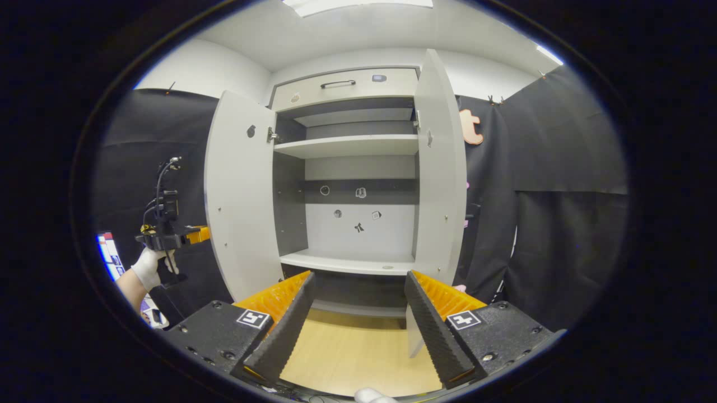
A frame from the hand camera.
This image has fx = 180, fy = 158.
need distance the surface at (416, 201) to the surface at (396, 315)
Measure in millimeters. Approximately 525 millimeters
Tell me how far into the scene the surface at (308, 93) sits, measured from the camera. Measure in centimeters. Approximately 47.0 centimeters
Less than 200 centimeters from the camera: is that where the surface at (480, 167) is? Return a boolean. True
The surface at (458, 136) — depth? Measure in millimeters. Approximately 201 millimeters
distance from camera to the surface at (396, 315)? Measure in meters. Approximately 0.567 meters
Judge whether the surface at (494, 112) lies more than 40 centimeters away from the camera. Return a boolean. True
